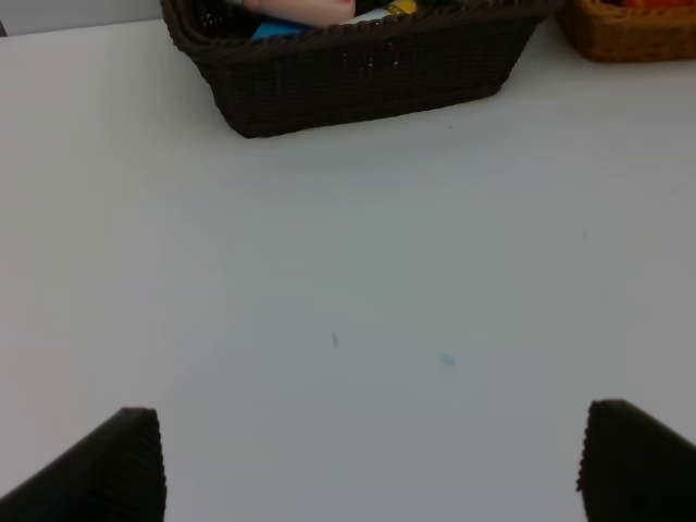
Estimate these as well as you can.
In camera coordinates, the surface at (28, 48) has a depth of 23 in.
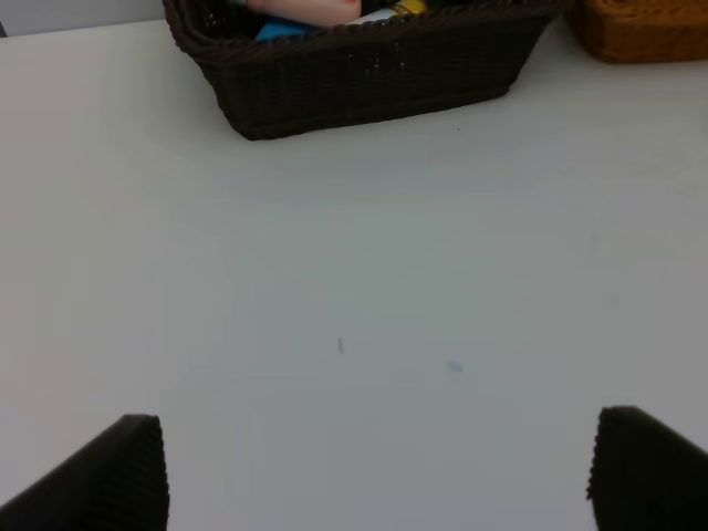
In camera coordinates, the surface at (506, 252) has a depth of 19 in.
